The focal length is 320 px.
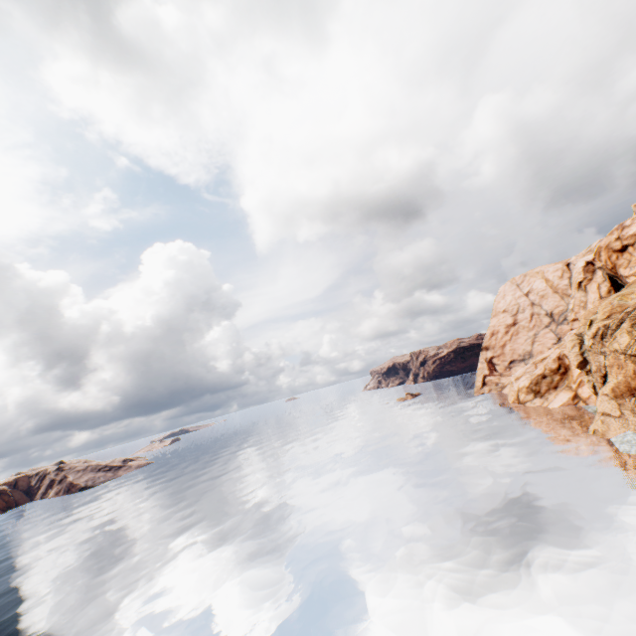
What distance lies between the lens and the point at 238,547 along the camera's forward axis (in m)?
33.3

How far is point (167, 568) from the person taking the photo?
3288cm

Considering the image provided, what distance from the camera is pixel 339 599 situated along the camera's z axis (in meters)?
21.5

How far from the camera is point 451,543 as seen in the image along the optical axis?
24.3m

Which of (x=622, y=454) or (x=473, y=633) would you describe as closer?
(x=473, y=633)

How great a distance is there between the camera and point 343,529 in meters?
31.0

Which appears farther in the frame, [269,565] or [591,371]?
[591,371]

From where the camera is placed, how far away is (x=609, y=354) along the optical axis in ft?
121

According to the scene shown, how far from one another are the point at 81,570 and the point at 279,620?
33.0 metres

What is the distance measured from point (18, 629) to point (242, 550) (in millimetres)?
20532

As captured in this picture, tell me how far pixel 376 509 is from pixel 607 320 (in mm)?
36548

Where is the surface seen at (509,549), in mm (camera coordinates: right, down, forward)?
(13178, 15916, 21906)

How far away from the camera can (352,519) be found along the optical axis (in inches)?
1281

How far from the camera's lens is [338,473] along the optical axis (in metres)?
48.8

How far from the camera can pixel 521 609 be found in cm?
1698

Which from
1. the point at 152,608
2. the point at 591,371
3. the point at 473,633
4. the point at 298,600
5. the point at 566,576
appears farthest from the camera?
the point at 591,371

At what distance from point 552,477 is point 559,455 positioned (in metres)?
5.54

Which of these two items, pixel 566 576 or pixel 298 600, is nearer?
pixel 566 576

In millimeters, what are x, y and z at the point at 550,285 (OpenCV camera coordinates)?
(57007, -7935, 78125)

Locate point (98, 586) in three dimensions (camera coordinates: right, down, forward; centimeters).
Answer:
(-2278, 2795, 3306)

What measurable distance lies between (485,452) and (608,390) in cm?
1552

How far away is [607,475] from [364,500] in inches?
901

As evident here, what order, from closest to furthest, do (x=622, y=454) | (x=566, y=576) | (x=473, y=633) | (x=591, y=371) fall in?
(x=473, y=633), (x=566, y=576), (x=622, y=454), (x=591, y=371)
